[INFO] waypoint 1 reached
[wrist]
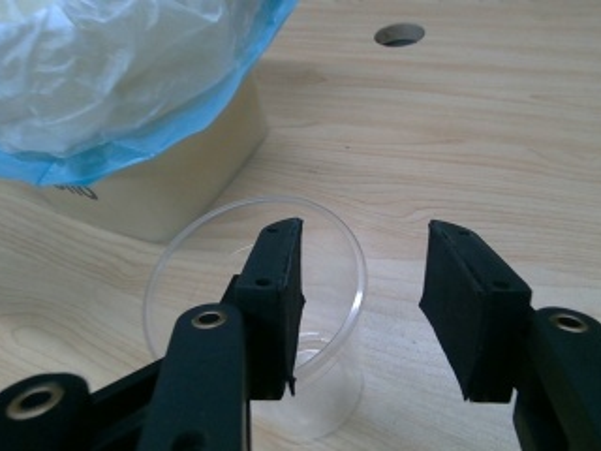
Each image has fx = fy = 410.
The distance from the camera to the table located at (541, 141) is 26.6 cm.
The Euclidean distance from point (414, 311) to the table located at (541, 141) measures 15.7 cm.
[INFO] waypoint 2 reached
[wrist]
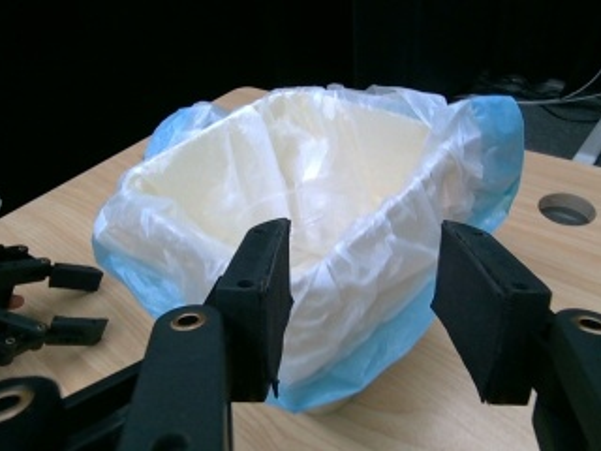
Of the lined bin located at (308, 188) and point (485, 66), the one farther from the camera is point (485, 66).
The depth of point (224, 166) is 29.7 cm.
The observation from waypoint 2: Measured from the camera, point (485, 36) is 193.8 cm away.
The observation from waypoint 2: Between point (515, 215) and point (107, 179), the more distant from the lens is point (107, 179).
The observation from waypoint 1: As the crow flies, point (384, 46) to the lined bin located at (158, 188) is 26.4 cm.
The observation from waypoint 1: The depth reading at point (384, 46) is 38.9 cm.
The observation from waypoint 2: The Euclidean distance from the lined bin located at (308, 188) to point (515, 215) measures 20.8 cm.
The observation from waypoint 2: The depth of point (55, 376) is 33.2 cm.
